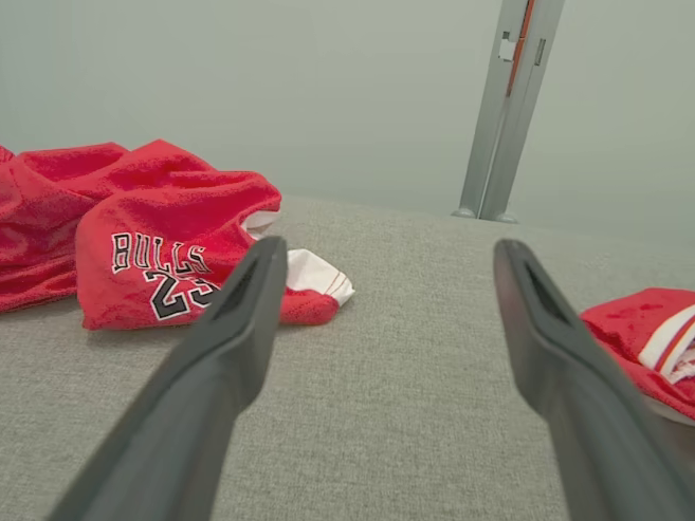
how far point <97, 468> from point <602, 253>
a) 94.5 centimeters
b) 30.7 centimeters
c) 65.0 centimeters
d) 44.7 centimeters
d
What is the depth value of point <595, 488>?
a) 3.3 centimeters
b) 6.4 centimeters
b
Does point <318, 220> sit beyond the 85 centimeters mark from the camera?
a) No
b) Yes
a
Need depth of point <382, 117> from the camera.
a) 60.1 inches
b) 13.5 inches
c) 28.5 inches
c
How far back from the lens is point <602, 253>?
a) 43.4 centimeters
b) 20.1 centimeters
a
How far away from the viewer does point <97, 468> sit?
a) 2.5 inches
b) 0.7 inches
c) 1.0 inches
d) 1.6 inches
a
